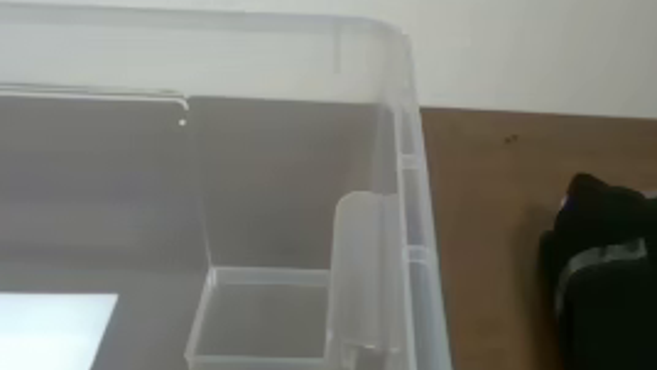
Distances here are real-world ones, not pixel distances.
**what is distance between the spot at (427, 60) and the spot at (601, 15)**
About 135 millimetres.

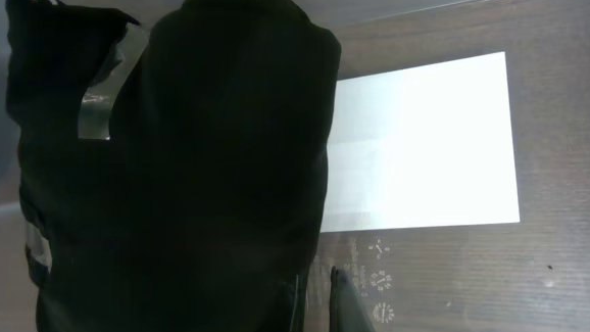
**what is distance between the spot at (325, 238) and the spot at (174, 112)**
About 94 millimetres.

